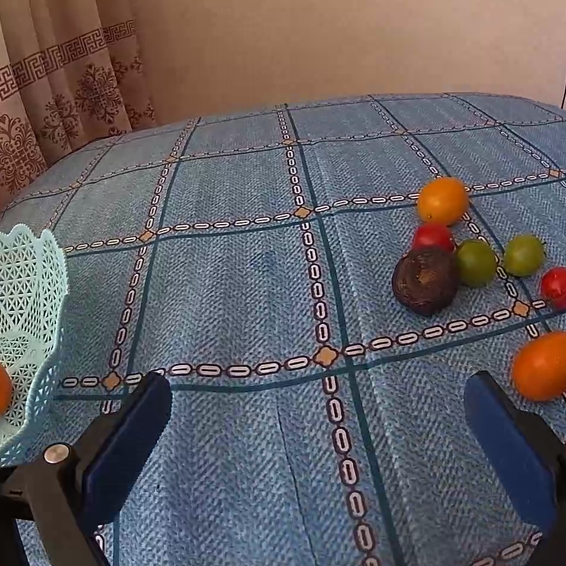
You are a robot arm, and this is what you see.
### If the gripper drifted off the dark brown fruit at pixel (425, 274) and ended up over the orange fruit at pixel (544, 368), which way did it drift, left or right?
right

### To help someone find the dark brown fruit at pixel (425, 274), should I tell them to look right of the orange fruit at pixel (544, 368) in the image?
no

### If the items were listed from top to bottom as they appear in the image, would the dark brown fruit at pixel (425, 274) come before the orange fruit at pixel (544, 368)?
yes

